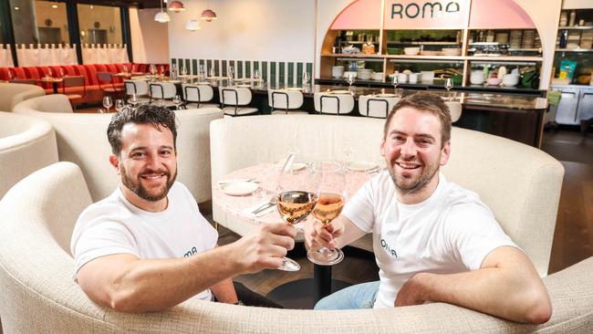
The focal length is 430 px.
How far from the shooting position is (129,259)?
898 mm

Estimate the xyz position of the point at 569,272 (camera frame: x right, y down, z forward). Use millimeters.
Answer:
(536, 207, 853)

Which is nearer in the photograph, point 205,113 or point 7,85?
point 205,113

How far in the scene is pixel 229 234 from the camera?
12.4 feet

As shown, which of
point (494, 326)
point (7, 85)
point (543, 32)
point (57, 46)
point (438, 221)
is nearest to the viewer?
point (494, 326)

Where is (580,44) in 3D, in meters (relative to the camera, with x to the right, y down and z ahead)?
(5.21, -2.25, 7.97)

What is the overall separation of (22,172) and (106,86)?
10040mm

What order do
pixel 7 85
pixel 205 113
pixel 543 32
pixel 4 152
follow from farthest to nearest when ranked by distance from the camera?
pixel 543 32, pixel 7 85, pixel 205 113, pixel 4 152

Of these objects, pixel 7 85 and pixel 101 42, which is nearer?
pixel 7 85

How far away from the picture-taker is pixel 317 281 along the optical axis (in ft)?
7.82

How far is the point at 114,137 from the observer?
1.30 meters

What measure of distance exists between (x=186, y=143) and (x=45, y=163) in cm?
122

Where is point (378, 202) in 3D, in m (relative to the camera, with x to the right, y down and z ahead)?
(0.31, 0.14, 1.67)

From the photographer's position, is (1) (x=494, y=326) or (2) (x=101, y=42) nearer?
(1) (x=494, y=326)

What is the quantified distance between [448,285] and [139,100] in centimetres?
730

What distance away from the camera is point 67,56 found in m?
11.6

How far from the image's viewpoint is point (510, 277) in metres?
0.83

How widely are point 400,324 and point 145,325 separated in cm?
41

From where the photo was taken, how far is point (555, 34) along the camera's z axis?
7059mm

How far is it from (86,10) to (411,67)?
919 cm

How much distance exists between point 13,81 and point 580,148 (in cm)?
1088

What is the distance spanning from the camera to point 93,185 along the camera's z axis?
3.78 metres

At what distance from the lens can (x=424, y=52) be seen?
827 cm
